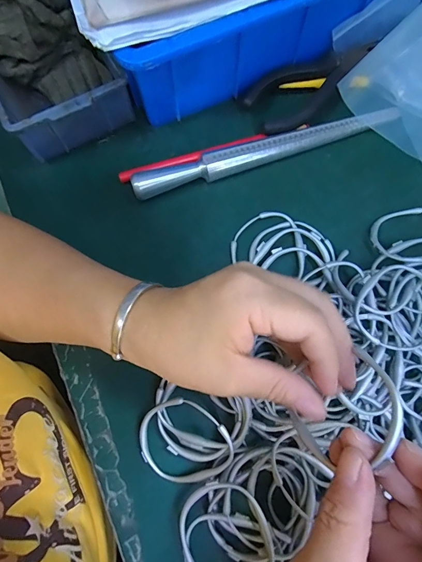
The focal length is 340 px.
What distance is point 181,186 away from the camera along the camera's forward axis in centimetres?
28.8

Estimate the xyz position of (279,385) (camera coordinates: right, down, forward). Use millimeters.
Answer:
(35, 53, 176)

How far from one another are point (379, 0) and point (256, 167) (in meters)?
0.157

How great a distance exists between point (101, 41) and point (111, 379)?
0.761ft

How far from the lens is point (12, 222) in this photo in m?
0.236

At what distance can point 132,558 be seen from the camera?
0.774ft

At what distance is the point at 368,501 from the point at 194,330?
104mm

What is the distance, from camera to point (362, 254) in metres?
0.283

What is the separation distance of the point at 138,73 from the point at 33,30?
10.1 cm

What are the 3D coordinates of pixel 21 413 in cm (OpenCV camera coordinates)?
(-11.1, 7.8, 20.3)

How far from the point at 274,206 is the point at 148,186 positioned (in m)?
0.104

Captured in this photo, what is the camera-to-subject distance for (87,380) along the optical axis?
0.261m

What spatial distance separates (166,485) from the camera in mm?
251

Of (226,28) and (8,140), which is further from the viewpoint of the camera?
(8,140)

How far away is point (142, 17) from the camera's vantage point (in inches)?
8.47

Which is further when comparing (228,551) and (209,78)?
(209,78)

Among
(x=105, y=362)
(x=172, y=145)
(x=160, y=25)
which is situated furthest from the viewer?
(x=172, y=145)

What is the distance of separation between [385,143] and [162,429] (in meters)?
0.297

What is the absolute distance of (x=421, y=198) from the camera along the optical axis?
0.299 meters

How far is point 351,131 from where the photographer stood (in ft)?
0.976

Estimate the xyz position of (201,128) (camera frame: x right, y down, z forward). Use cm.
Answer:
(-0.8, -13.4, 30.3)

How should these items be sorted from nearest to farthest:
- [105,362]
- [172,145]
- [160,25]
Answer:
[160,25], [105,362], [172,145]

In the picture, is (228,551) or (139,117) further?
(139,117)
